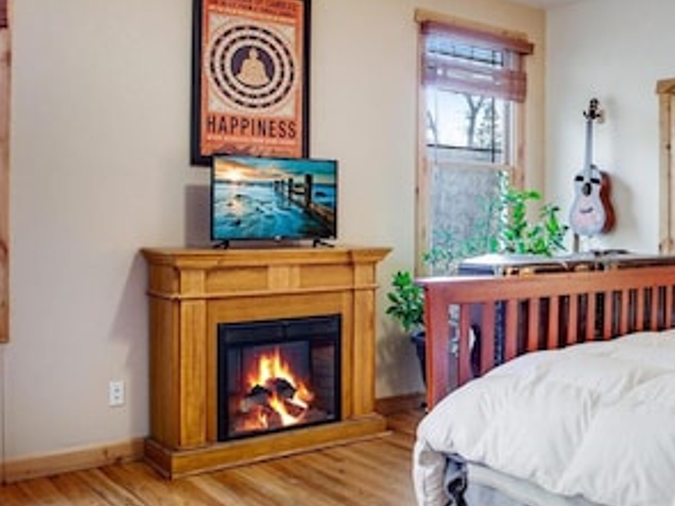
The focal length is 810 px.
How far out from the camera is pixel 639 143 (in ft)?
16.1

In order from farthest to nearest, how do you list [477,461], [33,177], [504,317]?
1. [33,177]
2. [504,317]
3. [477,461]

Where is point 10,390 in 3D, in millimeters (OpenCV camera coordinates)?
(-1370, 581, 3715)

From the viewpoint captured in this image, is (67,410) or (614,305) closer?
(614,305)

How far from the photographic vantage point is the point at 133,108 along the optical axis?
3.97 metres

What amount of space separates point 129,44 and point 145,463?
76.4 inches

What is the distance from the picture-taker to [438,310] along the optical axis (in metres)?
2.26

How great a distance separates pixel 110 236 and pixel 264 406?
1067mm

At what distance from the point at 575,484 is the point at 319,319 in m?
2.42

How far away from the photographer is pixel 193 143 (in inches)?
163

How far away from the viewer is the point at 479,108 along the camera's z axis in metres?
5.30

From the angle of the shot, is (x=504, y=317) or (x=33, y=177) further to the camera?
(x=33, y=177)

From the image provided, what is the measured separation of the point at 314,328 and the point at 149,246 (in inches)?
34.6

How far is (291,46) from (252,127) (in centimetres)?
50

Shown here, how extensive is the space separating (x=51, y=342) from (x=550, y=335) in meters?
2.29

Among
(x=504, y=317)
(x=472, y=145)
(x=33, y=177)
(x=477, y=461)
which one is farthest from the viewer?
(x=472, y=145)

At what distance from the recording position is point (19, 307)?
12.2 feet

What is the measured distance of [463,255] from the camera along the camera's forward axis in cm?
514

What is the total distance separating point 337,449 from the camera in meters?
4.03

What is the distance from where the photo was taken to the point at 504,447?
2.01 meters

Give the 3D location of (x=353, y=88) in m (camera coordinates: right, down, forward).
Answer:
(0.10, -0.94, 4.63)

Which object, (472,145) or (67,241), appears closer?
(67,241)

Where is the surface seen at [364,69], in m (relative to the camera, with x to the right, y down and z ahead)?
(0.17, -1.06, 4.67)
